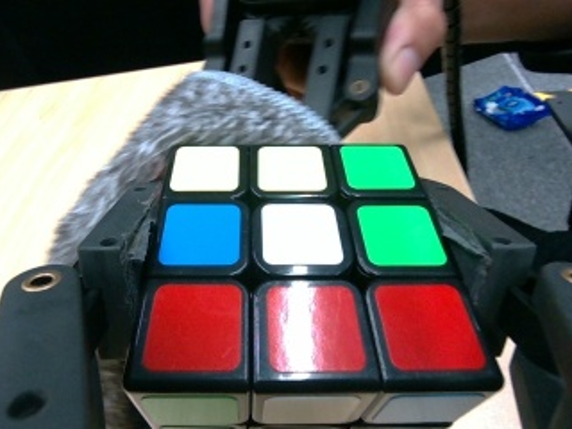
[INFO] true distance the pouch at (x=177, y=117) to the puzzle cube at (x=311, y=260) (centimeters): 6.8
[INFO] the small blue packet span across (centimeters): 18.7
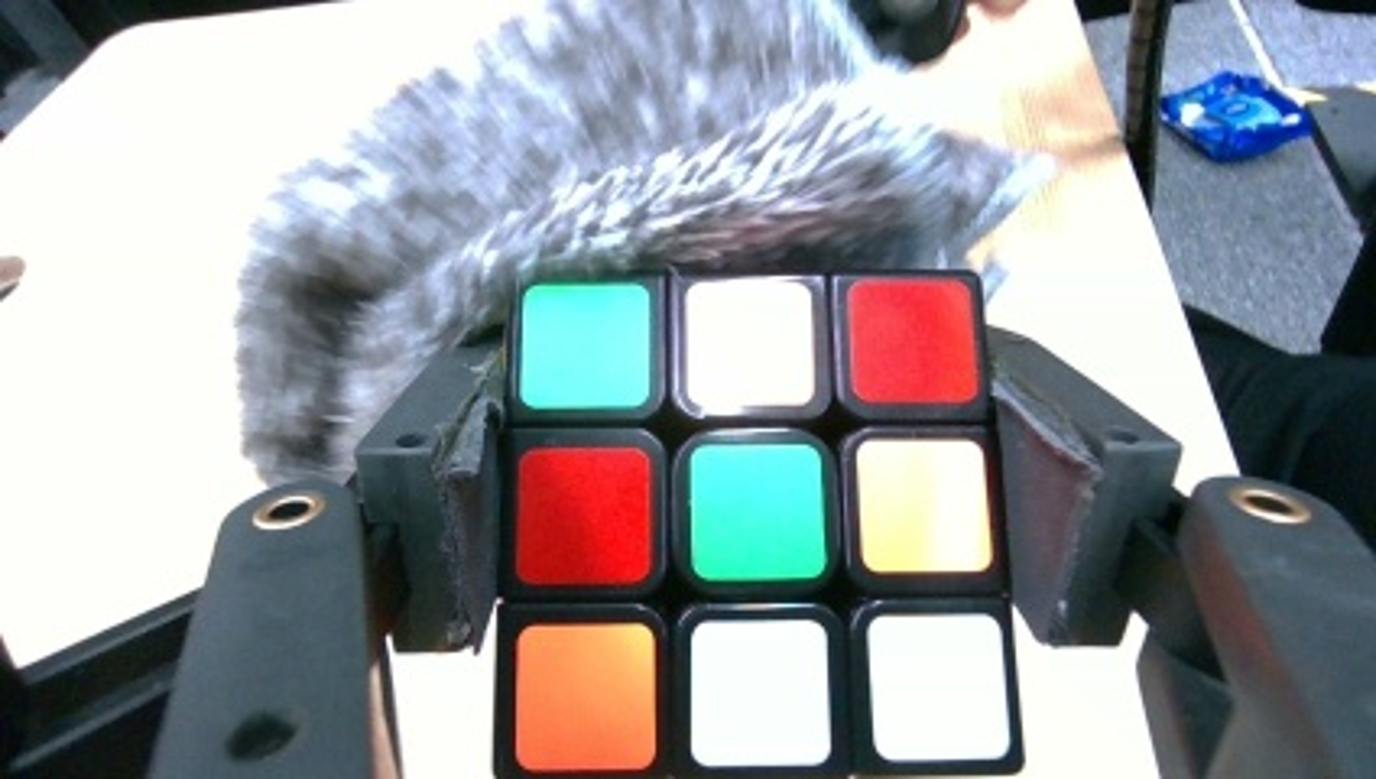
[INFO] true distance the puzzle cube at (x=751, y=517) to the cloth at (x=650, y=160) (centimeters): 6.1
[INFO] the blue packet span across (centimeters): 18.6
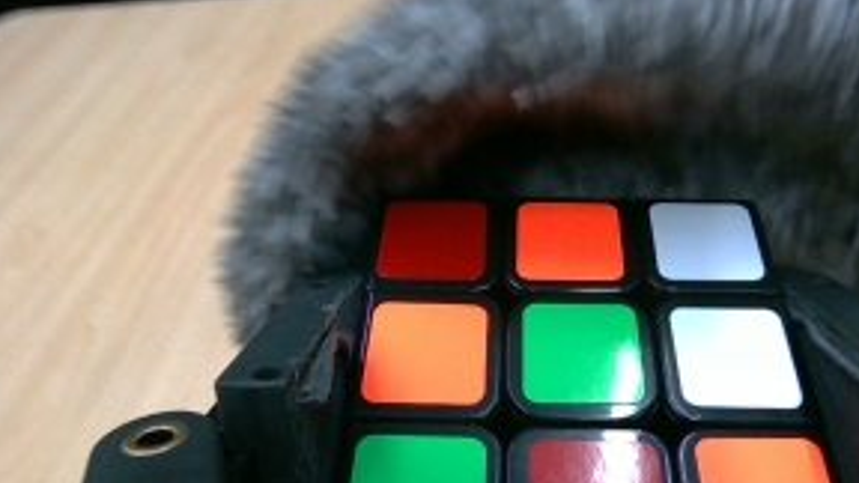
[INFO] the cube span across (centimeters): 1.9
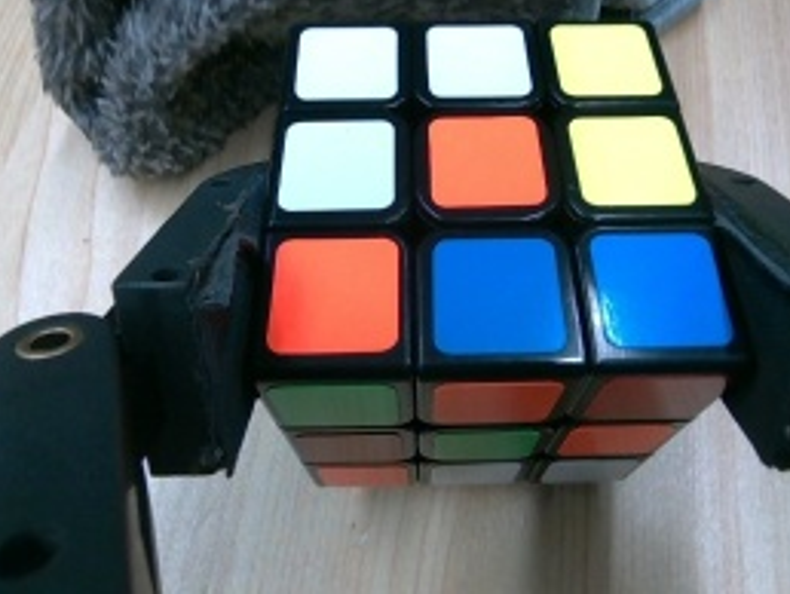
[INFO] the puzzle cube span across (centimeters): 5.5
